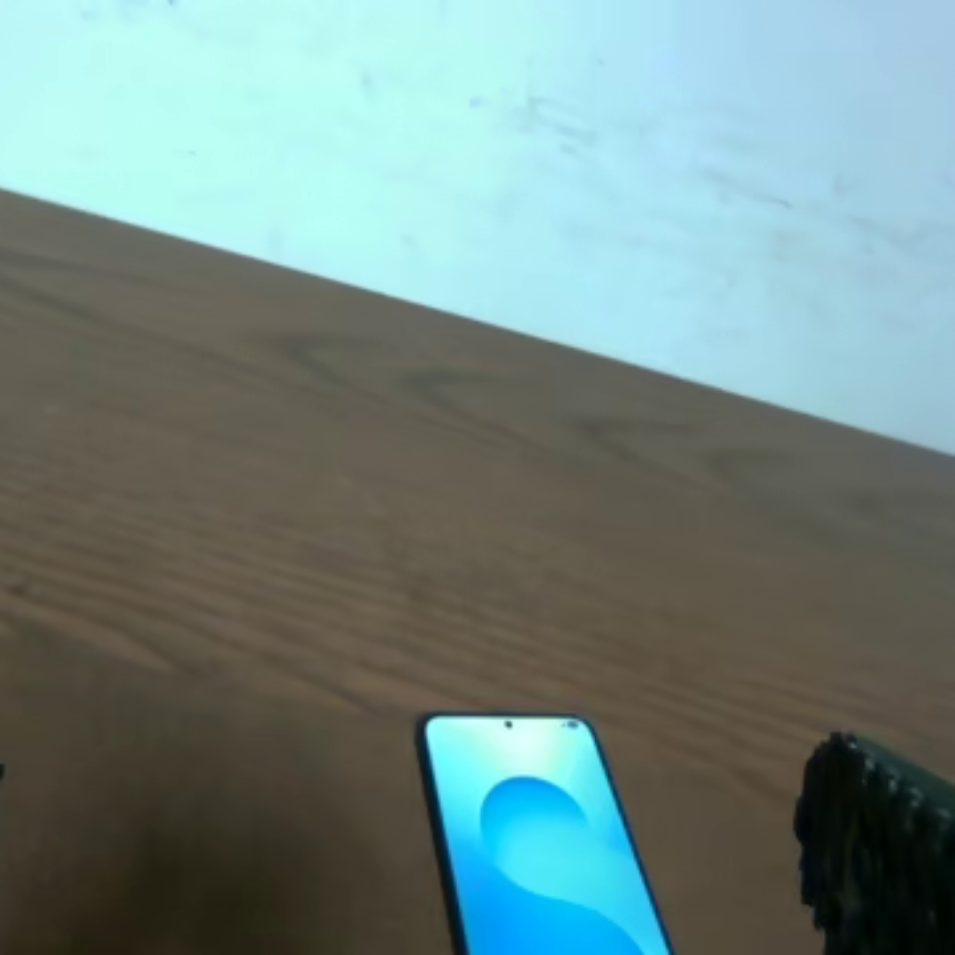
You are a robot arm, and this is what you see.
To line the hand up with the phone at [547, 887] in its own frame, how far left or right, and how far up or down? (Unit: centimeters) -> 5 right, 18 down
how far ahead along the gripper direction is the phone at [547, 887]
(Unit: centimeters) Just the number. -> 13
